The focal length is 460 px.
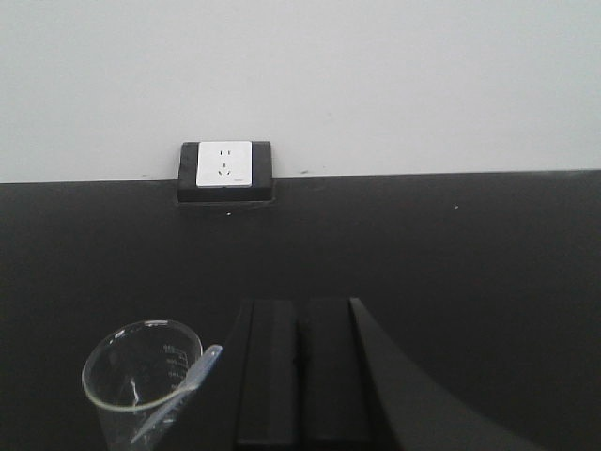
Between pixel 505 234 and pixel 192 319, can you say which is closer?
pixel 192 319

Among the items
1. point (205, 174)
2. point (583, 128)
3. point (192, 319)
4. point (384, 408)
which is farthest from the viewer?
point (583, 128)

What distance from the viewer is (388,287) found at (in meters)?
0.55

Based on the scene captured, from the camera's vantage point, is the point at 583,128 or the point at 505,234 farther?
the point at 583,128

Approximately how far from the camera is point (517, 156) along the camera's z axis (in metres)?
0.82

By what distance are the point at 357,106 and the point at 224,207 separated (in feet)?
0.89

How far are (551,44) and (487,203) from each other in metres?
0.27

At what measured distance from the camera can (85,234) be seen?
2.158 ft

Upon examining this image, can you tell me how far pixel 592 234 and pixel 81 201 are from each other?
0.75 meters

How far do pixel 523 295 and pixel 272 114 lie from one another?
17.95 inches

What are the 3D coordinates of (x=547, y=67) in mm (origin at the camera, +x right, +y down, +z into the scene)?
(398, -231, 750)

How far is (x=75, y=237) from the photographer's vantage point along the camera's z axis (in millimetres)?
650

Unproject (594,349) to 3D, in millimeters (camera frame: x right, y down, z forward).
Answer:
(286, 134, 454)

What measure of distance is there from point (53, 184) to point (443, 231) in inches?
25.14

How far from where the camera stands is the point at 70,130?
758 millimetres

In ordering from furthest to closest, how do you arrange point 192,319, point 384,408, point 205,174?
point 205,174, point 192,319, point 384,408

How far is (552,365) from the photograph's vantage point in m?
0.44

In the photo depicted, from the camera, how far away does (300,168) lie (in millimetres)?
812

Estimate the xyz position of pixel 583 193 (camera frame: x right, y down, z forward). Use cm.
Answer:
(45.3, -2.9, 74.7)

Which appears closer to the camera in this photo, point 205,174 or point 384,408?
point 384,408

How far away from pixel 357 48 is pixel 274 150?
0.696ft

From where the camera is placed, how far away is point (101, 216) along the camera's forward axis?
0.70 metres

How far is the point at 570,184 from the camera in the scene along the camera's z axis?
0.77 meters
